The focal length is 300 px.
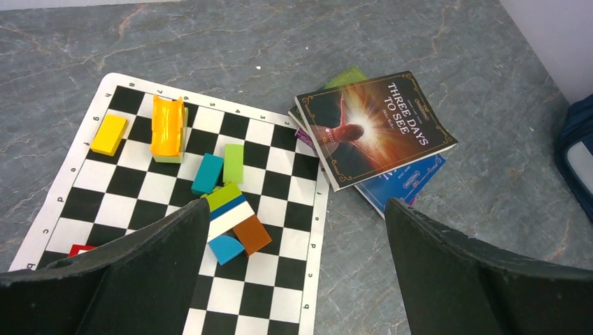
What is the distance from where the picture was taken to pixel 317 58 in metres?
0.516

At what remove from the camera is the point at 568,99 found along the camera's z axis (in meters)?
0.658

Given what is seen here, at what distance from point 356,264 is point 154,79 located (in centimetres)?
38.5

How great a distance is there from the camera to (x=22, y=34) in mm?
408

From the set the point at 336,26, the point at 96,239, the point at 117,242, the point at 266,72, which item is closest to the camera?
the point at 117,242

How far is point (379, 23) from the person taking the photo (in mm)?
585

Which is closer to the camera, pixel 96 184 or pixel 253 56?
pixel 96 184

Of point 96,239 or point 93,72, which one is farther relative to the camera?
point 93,72

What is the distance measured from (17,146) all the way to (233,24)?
0.342 m

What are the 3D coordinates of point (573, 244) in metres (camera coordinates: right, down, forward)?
(0.464, 0.130, 0.511)

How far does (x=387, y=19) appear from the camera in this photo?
0.595m

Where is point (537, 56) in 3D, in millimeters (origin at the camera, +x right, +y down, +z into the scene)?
(533, -253, 676)

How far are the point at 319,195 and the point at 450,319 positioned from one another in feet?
1.122

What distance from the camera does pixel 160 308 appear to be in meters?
0.096

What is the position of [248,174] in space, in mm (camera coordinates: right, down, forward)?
(-72, 8, 414)

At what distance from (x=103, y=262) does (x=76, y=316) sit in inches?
0.61

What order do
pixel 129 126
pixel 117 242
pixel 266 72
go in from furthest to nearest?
pixel 266 72
pixel 129 126
pixel 117 242

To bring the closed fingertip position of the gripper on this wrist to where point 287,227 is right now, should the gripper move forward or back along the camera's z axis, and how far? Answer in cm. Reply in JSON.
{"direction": "forward", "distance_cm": 25.2}

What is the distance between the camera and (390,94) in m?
0.465

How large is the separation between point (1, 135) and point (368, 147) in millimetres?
457

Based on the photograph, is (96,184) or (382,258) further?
(382,258)

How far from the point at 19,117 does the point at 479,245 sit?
49.7 centimetres

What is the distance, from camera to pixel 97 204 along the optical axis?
14.02 inches

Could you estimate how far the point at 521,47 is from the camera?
26.49 inches

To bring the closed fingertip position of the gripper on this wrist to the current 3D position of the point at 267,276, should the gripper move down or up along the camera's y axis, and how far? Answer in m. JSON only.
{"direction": "down", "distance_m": 0.116}

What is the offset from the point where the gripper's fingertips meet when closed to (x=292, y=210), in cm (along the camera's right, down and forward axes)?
(-1.0, 3.8, 26.2)

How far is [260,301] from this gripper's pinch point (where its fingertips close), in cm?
26.0
